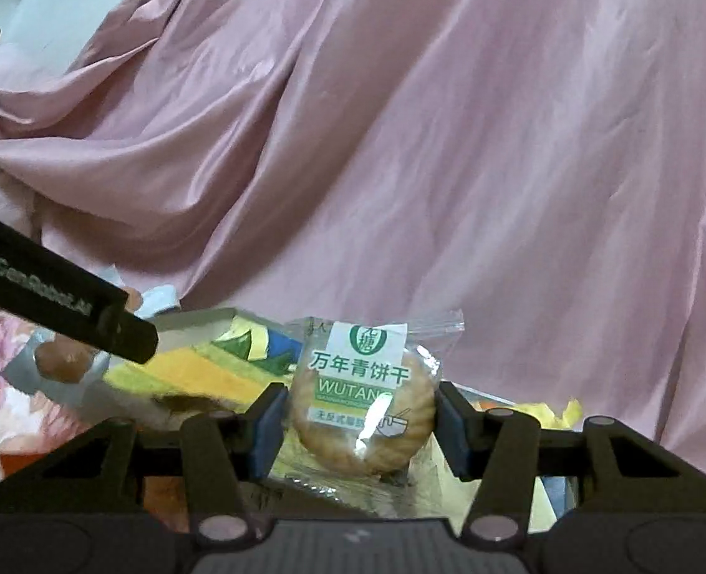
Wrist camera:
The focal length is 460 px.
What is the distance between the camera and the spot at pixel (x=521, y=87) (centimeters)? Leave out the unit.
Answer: 45.9
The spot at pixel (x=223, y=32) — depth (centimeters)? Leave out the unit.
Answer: 52.8
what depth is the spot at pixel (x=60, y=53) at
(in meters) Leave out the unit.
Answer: 0.858
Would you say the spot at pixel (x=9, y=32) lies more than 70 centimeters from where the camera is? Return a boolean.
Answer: True
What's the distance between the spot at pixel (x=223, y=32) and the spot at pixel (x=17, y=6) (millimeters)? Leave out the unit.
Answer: 1116
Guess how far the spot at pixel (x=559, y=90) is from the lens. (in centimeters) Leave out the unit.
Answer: 43.4
